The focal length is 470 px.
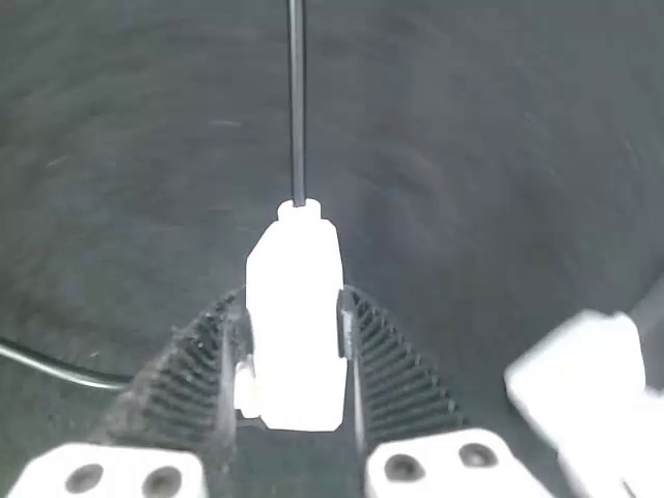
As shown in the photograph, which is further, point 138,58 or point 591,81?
point 591,81

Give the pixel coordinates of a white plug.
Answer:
[296, 348]

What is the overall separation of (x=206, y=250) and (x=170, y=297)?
0.068ft

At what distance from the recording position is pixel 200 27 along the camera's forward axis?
0.15 metres

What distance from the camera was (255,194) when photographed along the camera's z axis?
16.4cm

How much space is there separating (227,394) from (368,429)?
0.093 feet

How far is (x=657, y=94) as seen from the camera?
0.613 feet

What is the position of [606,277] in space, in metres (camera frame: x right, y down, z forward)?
(0.118, 0.015, 0.199)

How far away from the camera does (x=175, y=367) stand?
9.6 cm

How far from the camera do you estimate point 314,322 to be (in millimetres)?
121

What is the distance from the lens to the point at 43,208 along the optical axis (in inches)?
5.97

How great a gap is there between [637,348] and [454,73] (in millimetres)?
150

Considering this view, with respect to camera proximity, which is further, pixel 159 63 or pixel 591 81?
pixel 591 81

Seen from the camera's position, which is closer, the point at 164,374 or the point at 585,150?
the point at 164,374

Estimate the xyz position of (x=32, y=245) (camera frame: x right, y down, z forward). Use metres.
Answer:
(-0.095, 0.001, 0.153)

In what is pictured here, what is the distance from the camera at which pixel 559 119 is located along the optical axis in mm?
181

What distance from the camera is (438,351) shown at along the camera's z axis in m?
0.19

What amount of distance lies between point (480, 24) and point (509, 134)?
1.60 inches
